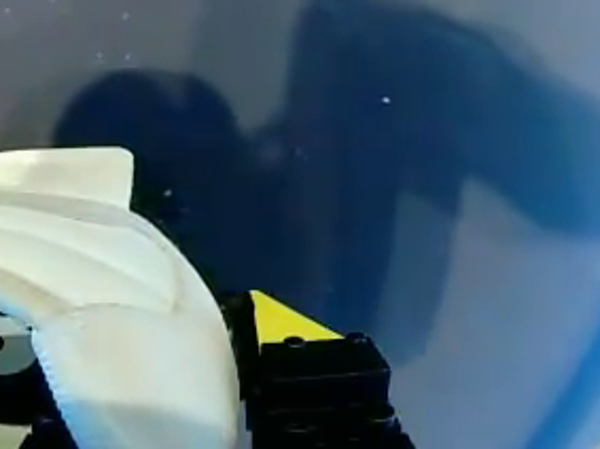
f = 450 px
1. Which has more distance from the camera: point 598,68 or point 442,128? Reply in plain English.
Point 598,68 is further away.
2. Measure the straight-line distance from point 240,43 to point 412,411. Reply in plain English.
My estimate is 0.212 metres.
3. Point 240,43 or point 412,411, which one's closer? Reply in plain English.
Pretty sure it's point 240,43.
4. camera distance: point 495,263 less than point 109,18?
nope
5. Range to point 416,390? Reply in plain English.
Depth: 0.233 metres.
